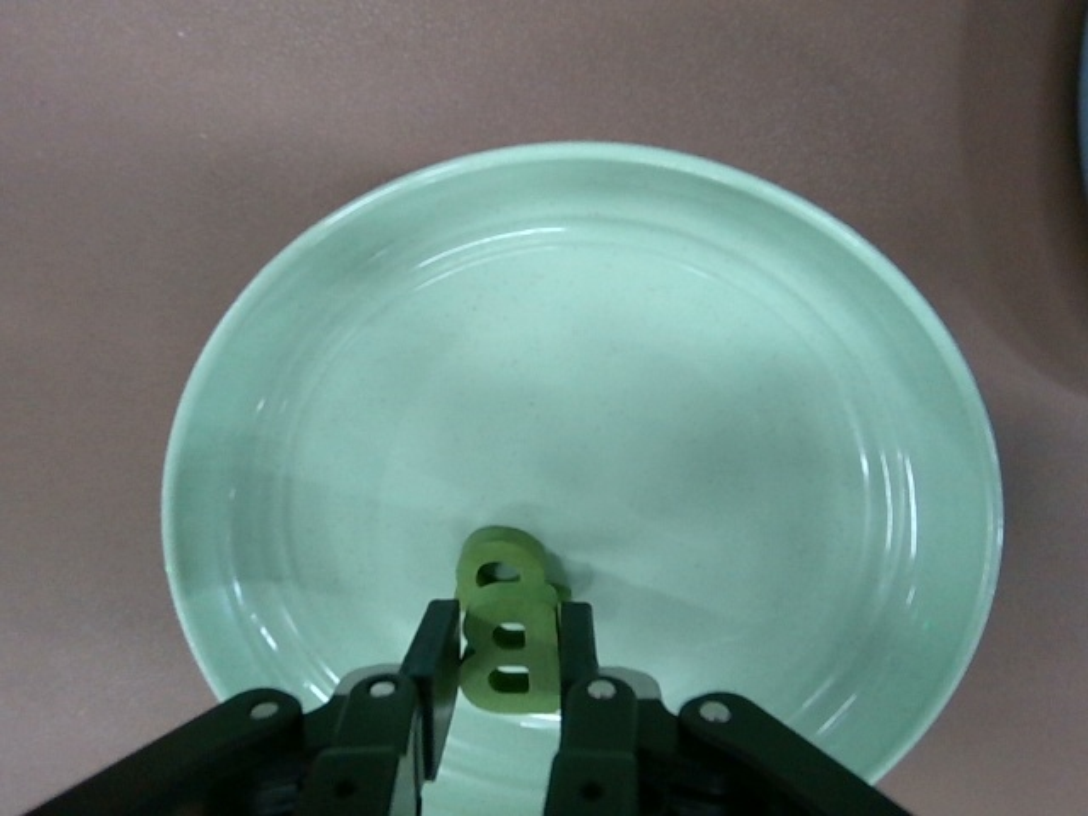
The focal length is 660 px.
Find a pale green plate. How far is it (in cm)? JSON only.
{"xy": [621, 352], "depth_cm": 16.2}
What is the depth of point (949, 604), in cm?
16.1
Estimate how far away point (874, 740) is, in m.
0.172
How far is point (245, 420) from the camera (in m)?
0.158
